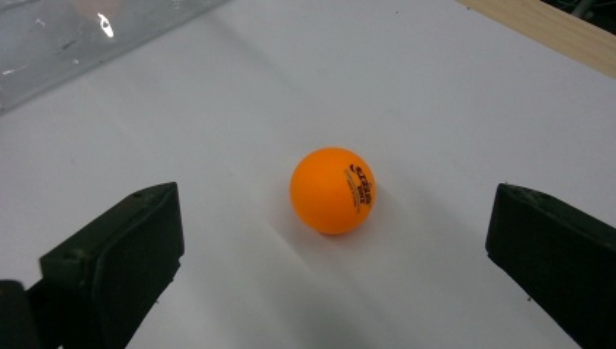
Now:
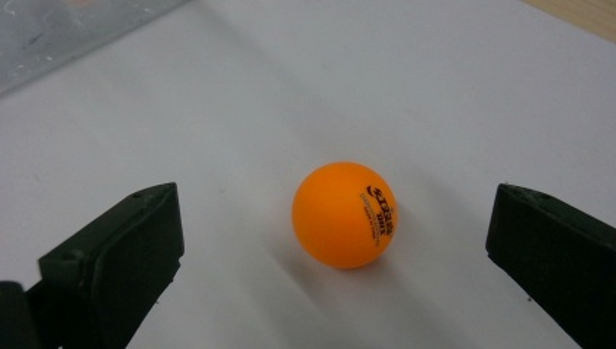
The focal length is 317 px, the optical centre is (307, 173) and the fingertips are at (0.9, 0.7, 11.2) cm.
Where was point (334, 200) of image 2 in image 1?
[323, 176]
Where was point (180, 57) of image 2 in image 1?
[194, 62]
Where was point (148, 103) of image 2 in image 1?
[166, 102]
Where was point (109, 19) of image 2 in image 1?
[132, 29]
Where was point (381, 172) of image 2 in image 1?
[363, 156]
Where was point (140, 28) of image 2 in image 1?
[158, 37]
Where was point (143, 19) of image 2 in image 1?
[161, 29]
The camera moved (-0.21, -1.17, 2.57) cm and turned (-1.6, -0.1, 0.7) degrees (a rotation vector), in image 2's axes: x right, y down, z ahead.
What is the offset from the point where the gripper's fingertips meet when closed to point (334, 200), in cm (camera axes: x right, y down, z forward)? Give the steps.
In image 1: (323, 176)
Lens distortion: small
Corrected for the turn = (323, 176) rotated by (1.6, 0.1, -0.7) degrees = (324, 167)
Shift in y = 167 - 200 = -33 px
Pixels from centre = 167 - 173 = -6 px
Depth = (focal length * move down - pixels from centre * move ahead) / shift = (317 * (-1.17) - (-6) * 2.57) / (-33) = (-370.89 - (-15.42)) / (-33) = -355.47 / (-33) = 10.8 cm
Right of the camera = (x - centre x) * depth / focal length = (334 - 307) * 10.8 / 317 = 0.9 cm
Down from the camera = (y - centre y) * depth / focal length = (200 - 173) * 10.8 / 317 = 0.9 cm
From the fingertips = (right, down, depth) - fingertips = (0.9, 0.9, 10.8) - (0.9, 0.7, 11.2) = (0.0, 0.2, -0.4) cm
Is that point where the fingertips would close? yes
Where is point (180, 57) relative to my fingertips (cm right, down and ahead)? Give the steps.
In image 1: (194, 62)
Lens distortion: small
Corrected for the turn = (194, 62) rotated by (1.6, 0.1, -0.7) degrees = (192, 53)
Shift in x = 192 - 180 = 12 px
Pixels from centre = 192 - 307 = -115 px
Depth = (focal length * move right - pixels from centre * move ahead) / shift = (317 * (-0.21) - (-115) * 2.57) / 12 = (-66.57 - (-295.55)) / 12 = 228.98 / 12 = 19.1 cm
Right of the camera = (x - centre x) * depth / focal length = (180 - 307) * 19.1 / 317 = -7.7 cm
Down from the camera = (y - centre y) * depth / focal length = (57 - 173) * 19.1 / 317 = -7.0 cm
From the fingertips = (right, down, depth) - fingertips = (-7.7, -7.0, 19.1) - (0.9, 0.7, 11.2) = (-8.6, -7.7, 7.9) cm
Is that point where the fingertips would close? no
